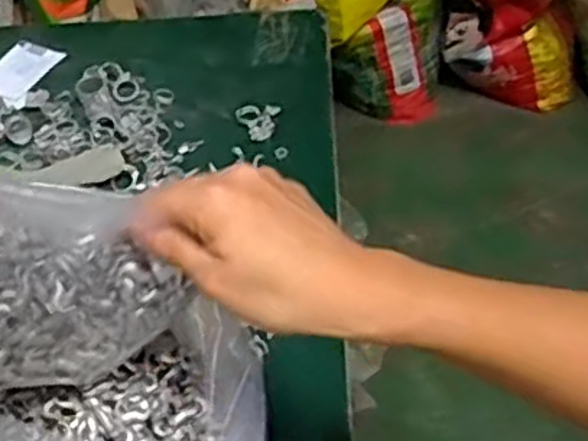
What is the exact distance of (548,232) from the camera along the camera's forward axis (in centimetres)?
160.6

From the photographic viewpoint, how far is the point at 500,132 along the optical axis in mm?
1894

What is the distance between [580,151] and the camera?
1.77 m

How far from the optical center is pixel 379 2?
5.486ft

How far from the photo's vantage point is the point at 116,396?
47.0 centimetres

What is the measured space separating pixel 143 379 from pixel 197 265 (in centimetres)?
12.5

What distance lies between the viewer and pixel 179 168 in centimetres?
67.3

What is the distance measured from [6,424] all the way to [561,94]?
5.153 feet

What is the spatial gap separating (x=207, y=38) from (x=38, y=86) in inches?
6.52

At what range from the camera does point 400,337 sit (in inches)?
14.48

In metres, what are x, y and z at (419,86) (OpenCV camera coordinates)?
(0.255, -0.281, 1.829)

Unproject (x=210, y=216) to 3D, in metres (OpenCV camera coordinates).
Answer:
(-0.038, -0.002, 0.370)

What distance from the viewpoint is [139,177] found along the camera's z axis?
67.9cm

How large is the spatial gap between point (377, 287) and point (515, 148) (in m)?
1.58

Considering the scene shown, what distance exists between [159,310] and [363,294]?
119mm

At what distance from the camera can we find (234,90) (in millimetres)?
752

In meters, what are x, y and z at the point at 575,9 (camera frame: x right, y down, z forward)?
(0.562, -0.428, 1.811)
